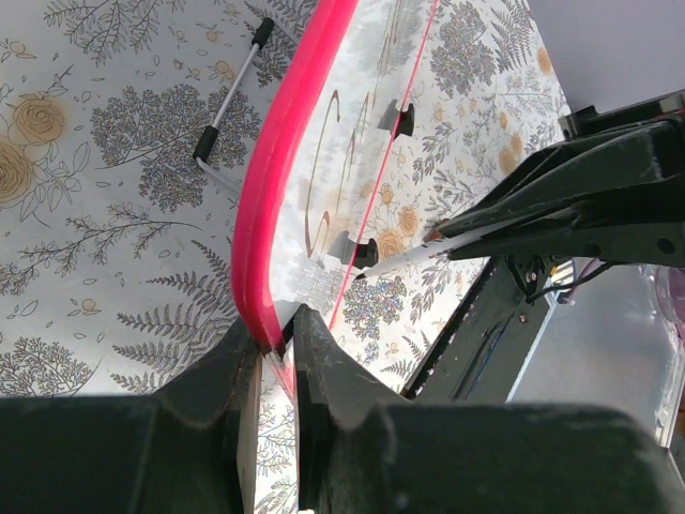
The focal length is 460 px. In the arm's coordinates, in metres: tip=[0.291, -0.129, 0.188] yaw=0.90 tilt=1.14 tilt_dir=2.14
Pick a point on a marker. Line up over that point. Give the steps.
Marker: at (436, 246)
Going straight down, the gripper lands at: (127, 328)
Gap right in the image: about 0.138 m
Gap up in the image: about 0.046 m
Image right, in the arm's axes = (cos(yaw), sin(yaw)) = (cos(0.90), sin(0.90)) = (0.622, 0.783)
Image up, in the arm's axes = (-sin(yaw), cos(yaw)) = (-0.783, 0.622)
Move = gap right * image right + gap up * image up = 0.138 * (0.622, 0.783) + 0.046 * (-0.783, 0.622) = (0.050, 0.137) m
Goal = tip + move = (0.291, -0.129) + (0.050, 0.137) = (0.341, 0.008) m
Distance to move = sqrt(0.050^2 + 0.137^2) = 0.146 m
Already lined up (within 0.02 m)? 0.146 >= 0.02, so no
